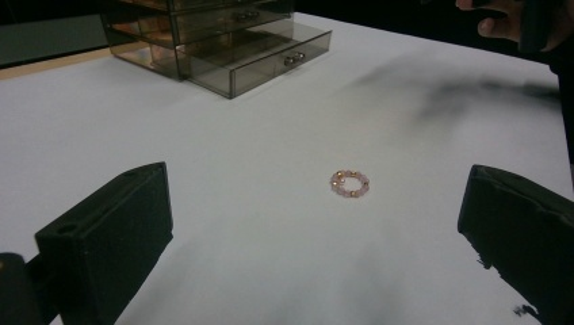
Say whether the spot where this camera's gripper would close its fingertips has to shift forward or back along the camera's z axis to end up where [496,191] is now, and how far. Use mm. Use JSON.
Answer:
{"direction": "back", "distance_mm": 46}

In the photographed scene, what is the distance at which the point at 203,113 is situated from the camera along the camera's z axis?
280 millimetres

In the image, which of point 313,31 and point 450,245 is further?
point 313,31

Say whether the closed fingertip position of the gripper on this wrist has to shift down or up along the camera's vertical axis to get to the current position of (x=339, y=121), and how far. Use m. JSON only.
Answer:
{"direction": "up", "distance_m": 0.047}

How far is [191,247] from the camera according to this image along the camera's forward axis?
0.526 feet

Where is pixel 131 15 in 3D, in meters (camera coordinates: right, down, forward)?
(-0.172, -0.163, 0.324)

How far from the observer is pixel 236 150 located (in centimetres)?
23.4

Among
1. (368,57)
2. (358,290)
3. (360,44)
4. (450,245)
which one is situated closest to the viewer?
(358,290)

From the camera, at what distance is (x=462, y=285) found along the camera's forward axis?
152 millimetres

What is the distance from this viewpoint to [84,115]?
0.264m

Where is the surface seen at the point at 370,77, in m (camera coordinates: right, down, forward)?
(0.107, -0.109, 0.377)

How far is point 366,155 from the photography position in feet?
0.789

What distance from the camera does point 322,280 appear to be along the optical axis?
0.149 m

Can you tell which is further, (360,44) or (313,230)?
(360,44)

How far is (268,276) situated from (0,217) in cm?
16.0

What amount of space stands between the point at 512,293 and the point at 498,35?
12.06 inches

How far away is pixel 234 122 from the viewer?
27.0 centimetres

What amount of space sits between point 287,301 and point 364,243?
0.057 m

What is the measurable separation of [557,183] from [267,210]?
22.6cm

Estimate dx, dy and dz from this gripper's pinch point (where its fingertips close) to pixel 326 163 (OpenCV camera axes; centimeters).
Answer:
(2.1, -0.7, 11.5)

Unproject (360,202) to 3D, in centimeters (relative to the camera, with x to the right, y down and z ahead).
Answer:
(4.9, 2.6, 19.6)

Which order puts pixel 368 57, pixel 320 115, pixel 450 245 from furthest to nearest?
pixel 368 57
pixel 320 115
pixel 450 245

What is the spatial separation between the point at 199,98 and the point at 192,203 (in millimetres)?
152

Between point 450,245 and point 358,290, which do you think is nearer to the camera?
point 358,290

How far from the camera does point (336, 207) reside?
191 millimetres

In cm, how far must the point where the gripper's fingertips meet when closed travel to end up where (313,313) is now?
6.6

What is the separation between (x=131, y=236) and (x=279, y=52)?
309 millimetres
